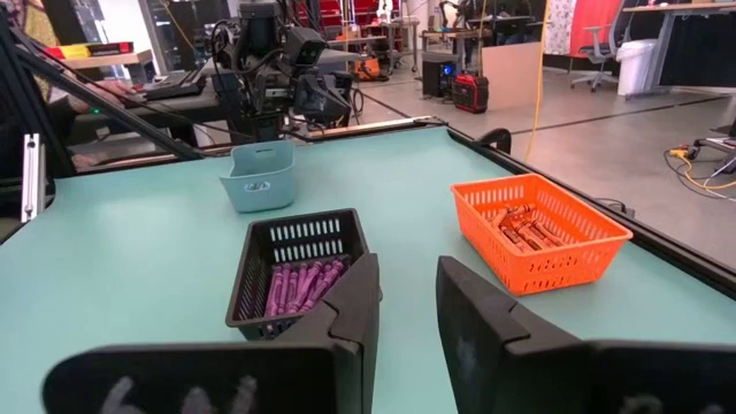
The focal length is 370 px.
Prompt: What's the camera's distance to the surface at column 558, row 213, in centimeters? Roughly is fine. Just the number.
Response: 42

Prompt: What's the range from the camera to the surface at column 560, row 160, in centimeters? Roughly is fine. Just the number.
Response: 264

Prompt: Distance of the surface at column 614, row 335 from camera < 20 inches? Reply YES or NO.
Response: YES

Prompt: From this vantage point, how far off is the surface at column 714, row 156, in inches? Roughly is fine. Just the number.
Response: 99

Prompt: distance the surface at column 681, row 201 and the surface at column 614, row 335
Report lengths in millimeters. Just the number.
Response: 2285

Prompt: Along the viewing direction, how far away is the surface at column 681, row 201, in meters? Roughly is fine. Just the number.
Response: 2.02

